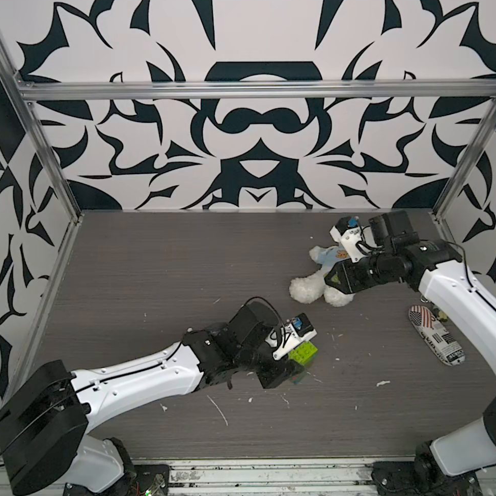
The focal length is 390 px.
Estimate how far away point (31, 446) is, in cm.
43.5
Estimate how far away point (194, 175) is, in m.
1.17
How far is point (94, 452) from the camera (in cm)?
56.0
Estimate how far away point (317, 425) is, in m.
0.83
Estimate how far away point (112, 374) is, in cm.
48.5
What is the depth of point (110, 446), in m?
0.64
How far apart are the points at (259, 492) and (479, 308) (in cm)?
53.8
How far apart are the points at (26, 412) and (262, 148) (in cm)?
86.7
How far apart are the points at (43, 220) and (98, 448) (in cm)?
73.2
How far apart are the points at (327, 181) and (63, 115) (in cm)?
76.7
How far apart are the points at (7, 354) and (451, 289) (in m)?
0.97
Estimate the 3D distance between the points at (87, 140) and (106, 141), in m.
0.05
